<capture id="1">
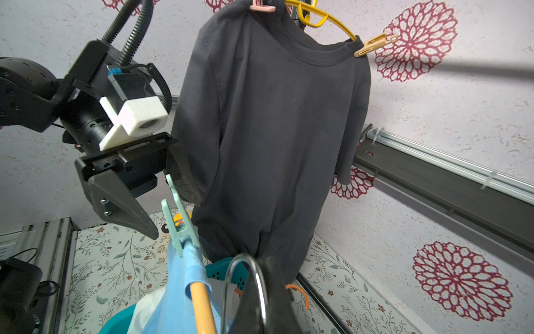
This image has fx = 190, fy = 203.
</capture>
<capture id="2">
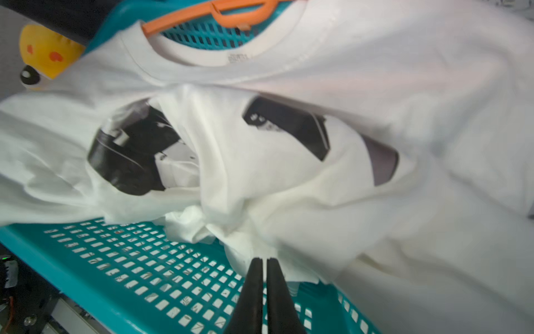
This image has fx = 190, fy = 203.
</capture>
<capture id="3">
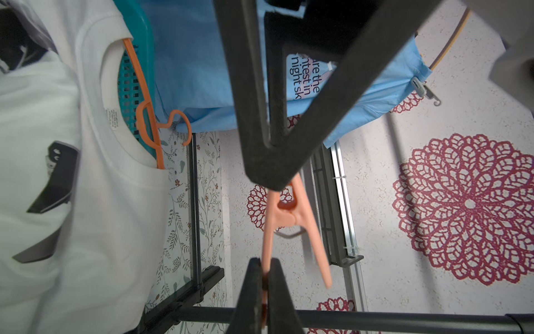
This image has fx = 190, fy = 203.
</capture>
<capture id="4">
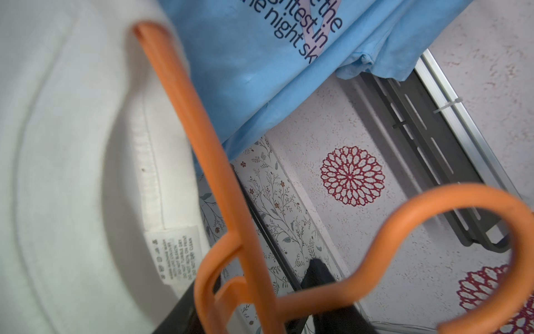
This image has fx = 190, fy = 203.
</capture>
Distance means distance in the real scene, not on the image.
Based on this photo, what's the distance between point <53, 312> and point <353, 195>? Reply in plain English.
Straight line: 579 millimeters.

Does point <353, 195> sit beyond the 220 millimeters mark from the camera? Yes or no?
Yes

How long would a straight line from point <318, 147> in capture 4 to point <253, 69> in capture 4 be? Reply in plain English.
They're about 360 millimeters apart.

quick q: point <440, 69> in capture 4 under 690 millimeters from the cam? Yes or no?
Yes

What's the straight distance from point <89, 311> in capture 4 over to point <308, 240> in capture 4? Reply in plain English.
~546 millimeters

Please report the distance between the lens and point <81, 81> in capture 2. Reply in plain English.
That's 170 millimeters.

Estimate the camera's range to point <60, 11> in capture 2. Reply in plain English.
I'd say 200 millimeters.

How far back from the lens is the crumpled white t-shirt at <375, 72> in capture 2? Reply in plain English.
Around 115 millimeters.

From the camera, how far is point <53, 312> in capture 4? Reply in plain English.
84 millimeters from the camera.

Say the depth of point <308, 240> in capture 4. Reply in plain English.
I'd say 564 millimeters.

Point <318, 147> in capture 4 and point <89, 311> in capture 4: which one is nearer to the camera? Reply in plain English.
Point <89, 311> in capture 4 is the nearer one.

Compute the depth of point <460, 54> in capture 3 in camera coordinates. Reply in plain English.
Around 577 millimeters.

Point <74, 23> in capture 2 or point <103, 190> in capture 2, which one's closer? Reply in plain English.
Pretty sure it's point <103, 190> in capture 2.

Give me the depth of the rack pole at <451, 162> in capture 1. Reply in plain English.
I'd estimate 431 millimeters.

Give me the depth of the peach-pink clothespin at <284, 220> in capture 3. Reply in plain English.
The camera is 100 millimeters from the peach-pink clothespin at <284, 220> in capture 3.

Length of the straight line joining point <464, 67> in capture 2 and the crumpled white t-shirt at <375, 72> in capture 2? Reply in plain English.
approx 44 millimeters

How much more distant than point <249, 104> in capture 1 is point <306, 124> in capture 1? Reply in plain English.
77 millimeters farther.

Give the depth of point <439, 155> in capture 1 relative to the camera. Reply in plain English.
Maybe 440 millimeters.

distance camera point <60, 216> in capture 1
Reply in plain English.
I'd estimate 558 millimeters.

